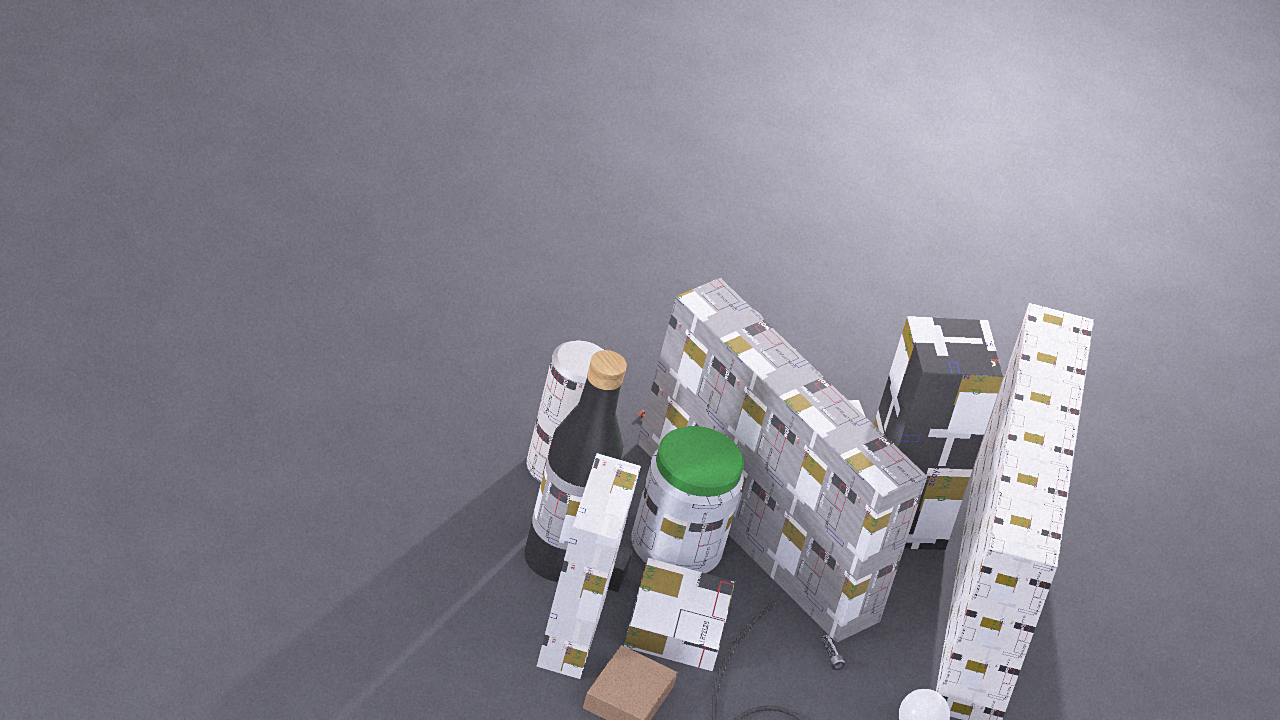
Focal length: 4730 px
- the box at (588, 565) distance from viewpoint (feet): 12.7
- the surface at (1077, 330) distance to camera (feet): 13.4
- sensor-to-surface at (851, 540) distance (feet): 13.1
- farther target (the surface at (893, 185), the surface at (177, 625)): surface at (893, 185)
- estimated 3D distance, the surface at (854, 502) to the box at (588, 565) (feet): 0.8
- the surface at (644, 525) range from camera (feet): 13.3
